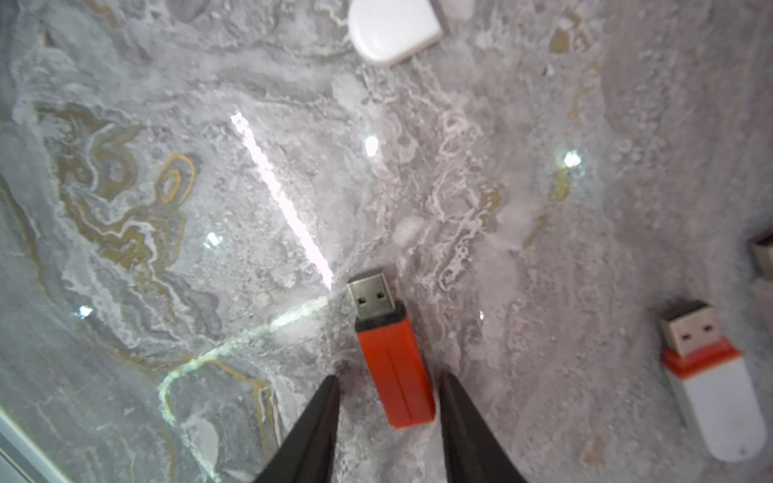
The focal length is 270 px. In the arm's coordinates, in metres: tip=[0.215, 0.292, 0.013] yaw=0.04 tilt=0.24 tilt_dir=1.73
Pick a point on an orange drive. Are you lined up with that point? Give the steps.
Orange drive: pixel (391, 351)
Where the gripper would land: (388, 391)
Gap right in the picture: about 0.002 m
Gap up in the picture: about 0.019 m
Picture right, in the arm's axes = (cos(yaw), sin(yaw)) = (cos(0.04), sin(0.04)) = (0.999, 0.040)
Picture up, in the arm's axes = (-sin(yaw), cos(yaw)) = (-0.040, 0.999)
Move = gap right * picture right + gap up * picture up = 0.002 * (0.999, 0.040) + 0.019 * (-0.040, 0.999) = (0.001, 0.019) m
New position = tip + move = (0.215, 0.292) + (0.001, 0.019) = (0.216, 0.311) m
Length of the move = sqrt(0.001^2 + 0.019^2) = 0.019 m
Lined up (within 0.02 m)? 0.019 < 0.02, so yes
